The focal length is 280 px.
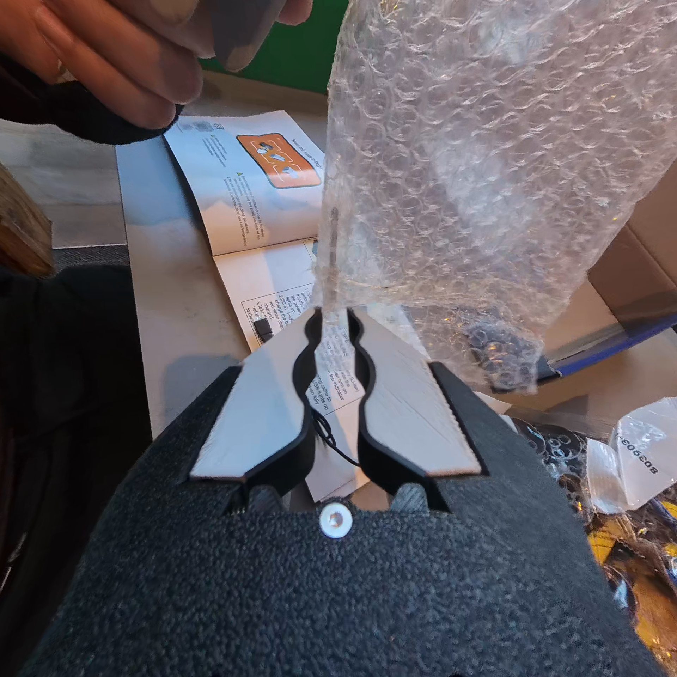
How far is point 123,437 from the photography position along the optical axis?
23.3cm

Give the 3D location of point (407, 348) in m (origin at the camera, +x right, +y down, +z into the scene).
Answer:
(0.025, 0.004, 0.104)

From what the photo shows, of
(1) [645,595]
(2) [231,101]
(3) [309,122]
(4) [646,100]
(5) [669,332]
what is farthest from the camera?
(5) [669,332]

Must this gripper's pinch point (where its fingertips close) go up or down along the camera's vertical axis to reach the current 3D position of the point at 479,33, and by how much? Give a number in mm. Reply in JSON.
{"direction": "up", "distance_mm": 66}

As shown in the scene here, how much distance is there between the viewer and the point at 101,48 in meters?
0.112

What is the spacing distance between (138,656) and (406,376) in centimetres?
7.8

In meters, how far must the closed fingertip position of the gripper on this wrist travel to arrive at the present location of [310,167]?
0.165

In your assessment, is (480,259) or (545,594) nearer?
(545,594)

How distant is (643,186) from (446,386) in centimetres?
11.3

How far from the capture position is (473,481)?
0.062 metres

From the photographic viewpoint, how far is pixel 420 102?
8.2 cm

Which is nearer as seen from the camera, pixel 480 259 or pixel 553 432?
pixel 480 259

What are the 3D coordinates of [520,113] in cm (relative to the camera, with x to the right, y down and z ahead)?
(5.5, -6.8, 8.6)

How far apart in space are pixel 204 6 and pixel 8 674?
0.351m

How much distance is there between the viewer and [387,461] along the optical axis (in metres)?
0.068

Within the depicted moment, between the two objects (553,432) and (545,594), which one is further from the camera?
(553,432)

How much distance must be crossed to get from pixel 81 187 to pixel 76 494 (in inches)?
46.51

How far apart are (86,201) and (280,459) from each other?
1287 millimetres

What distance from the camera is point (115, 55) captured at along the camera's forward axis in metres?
0.113

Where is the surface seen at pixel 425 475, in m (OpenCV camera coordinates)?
(0.019, 0.030, 0.063)

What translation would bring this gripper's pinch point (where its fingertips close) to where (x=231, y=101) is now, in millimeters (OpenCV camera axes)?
(-112, -233, 144)

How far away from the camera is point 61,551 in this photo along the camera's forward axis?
0.627 ft

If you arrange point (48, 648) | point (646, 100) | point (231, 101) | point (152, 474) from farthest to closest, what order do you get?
point (231, 101)
point (646, 100)
point (152, 474)
point (48, 648)

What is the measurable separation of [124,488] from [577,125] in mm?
156

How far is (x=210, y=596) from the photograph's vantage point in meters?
0.043

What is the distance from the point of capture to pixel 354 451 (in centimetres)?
19.3

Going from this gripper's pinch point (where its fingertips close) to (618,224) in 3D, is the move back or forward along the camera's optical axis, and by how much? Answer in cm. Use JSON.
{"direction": "back", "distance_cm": 5.0}
